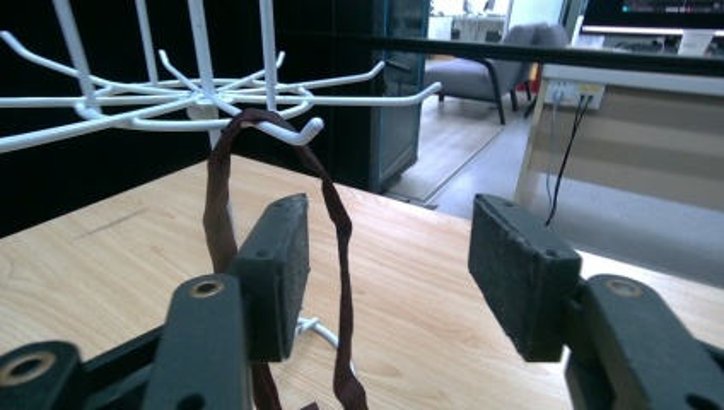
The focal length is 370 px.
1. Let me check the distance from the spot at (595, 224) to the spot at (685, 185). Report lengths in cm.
about 57.5 centimeters
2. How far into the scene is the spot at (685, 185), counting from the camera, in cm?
about 119.5 centimeters
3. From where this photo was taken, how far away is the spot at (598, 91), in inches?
about 47.2 inches
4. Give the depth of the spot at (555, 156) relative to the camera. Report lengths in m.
about 1.353 meters
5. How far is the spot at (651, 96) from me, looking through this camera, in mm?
about 1140 millimeters
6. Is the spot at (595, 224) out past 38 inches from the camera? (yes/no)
yes
